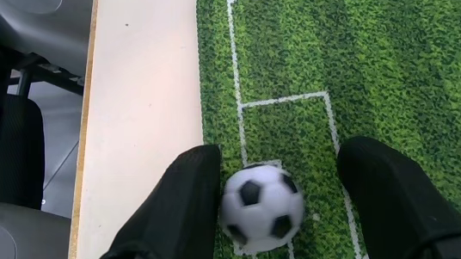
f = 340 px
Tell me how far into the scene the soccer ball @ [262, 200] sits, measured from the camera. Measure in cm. 8.7cm
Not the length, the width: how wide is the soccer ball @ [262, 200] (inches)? 0.9in
